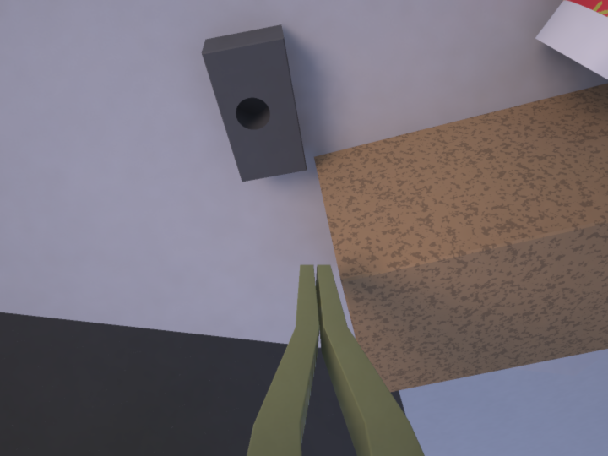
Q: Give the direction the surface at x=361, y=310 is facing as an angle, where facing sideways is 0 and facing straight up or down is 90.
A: 90 degrees
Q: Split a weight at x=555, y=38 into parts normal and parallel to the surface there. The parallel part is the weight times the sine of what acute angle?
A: 89 degrees
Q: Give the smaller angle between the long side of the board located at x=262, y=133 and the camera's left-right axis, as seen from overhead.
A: 81 degrees
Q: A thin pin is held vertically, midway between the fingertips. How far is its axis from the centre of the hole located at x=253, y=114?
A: 28 mm
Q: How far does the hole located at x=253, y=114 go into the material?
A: 16 mm
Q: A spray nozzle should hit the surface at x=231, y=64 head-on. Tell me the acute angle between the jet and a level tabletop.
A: 90 degrees
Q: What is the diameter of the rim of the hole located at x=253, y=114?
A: 15 mm
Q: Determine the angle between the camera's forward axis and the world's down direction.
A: 42 degrees
